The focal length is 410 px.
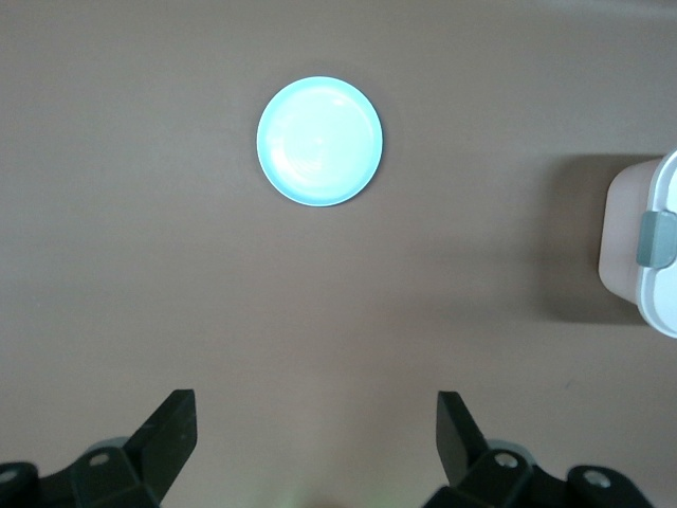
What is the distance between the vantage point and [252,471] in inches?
27.82

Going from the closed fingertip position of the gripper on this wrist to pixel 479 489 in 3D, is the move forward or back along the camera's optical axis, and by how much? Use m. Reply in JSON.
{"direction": "back", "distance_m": 0.072}

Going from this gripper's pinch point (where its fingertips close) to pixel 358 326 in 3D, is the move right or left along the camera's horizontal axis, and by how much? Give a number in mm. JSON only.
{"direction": "right", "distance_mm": 36}

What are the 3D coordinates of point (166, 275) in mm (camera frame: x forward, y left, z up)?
(662, 284, -28)

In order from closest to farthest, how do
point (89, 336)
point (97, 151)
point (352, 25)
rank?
1. point (352, 25)
2. point (97, 151)
3. point (89, 336)

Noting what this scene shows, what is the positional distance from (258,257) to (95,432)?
0.431m

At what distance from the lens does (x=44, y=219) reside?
658 mm

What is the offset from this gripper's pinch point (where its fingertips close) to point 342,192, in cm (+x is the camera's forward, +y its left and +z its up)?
(45.4, -1.1, 16.2)

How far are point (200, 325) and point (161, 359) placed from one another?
0.305 ft

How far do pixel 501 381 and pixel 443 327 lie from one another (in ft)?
0.433

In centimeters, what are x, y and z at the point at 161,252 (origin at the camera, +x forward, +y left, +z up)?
(65.6, 29.0, 1.0)

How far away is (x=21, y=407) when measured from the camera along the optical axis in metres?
0.710

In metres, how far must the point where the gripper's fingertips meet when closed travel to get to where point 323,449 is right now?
0.591

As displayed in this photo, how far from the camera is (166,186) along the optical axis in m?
0.641

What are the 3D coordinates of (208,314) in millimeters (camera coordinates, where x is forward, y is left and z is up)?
(668, 217, -92)

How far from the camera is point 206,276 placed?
2.161ft

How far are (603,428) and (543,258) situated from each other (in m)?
0.302

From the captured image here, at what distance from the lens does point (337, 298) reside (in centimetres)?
65.3

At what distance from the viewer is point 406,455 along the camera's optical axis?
2.256 ft

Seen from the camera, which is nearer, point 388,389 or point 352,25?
point 352,25

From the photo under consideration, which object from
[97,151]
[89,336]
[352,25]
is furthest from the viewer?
[89,336]

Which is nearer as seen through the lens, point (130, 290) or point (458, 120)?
point (458, 120)

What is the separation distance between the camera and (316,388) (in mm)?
678

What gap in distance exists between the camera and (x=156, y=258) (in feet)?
2.161

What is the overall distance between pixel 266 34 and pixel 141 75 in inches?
7.91

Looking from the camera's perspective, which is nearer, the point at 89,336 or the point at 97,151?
the point at 97,151

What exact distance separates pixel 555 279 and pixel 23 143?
86.1 cm
